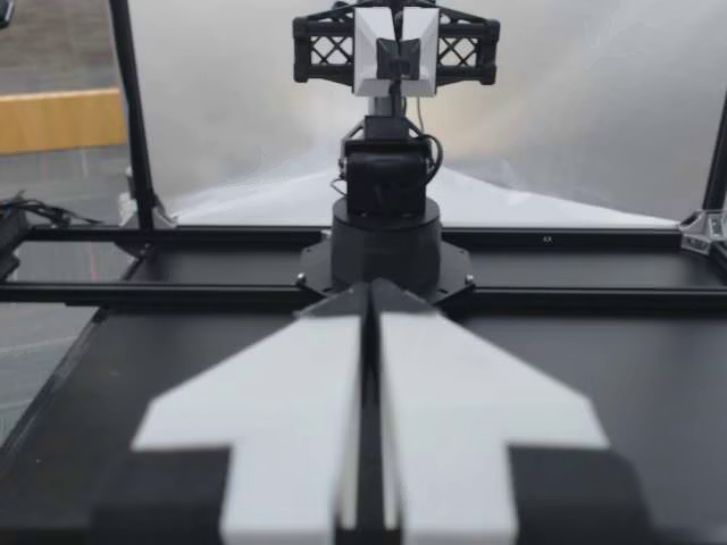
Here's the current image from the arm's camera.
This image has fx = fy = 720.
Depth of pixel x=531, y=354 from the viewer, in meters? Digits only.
0.669
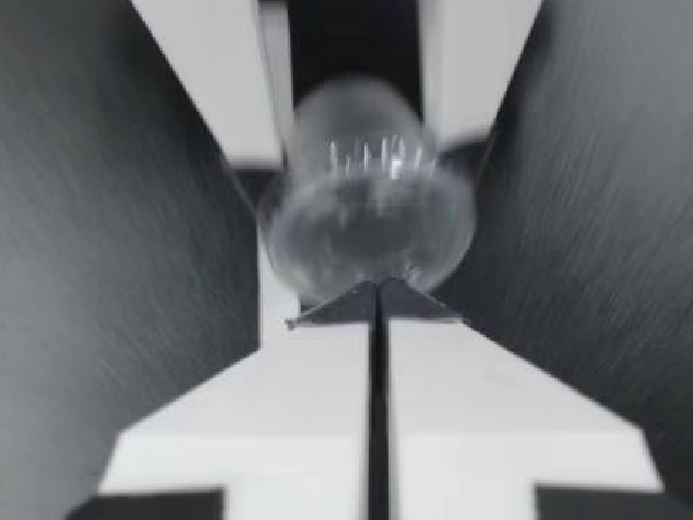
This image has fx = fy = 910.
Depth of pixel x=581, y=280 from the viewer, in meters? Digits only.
0.209
